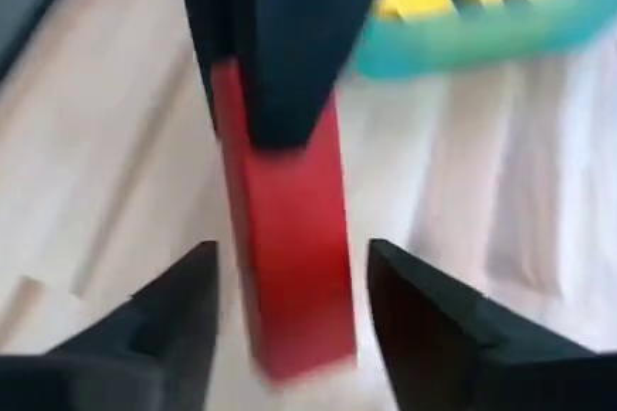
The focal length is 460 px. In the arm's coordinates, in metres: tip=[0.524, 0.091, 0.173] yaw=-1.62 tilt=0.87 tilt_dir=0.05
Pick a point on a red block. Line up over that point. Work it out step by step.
Red block: pixel (287, 197)
Going straight down, the gripper lands at: (288, 262)
Gap right in the picture ~ 0.001 m
Gap up in the picture ~ 0.007 m
Picture right, in the arm's axes = (cos(yaw), sin(yaw)) = (cos(-1.62), sin(-1.62)) = (-0.049, -0.999)
Picture up, in the arm's axes = (-sin(yaw), cos(yaw)) = (0.999, -0.049)
Move = gap right * picture right + gap up * picture up = 0.001 * (-0.049, -0.999) + 0.007 * (0.999, -0.049) = (0.007, -0.001) m
Target = tip + move = (0.524, 0.091) + (0.007, -0.001) = (0.531, 0.090) m
Distance to move = sqrt(0.007**2 + (-0.001)**2) = 0.007 m
Already lined up (within 0.02 m)? 0.007 < 0.02, so yes
